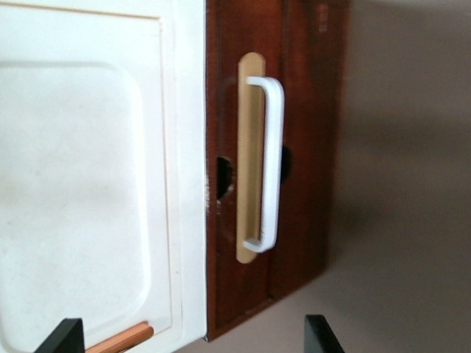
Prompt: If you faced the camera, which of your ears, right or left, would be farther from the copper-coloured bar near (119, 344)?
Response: left

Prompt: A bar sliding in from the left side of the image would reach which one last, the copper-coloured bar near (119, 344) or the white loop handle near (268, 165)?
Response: the white loop handle

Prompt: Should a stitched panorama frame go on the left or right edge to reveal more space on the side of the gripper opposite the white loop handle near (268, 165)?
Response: left

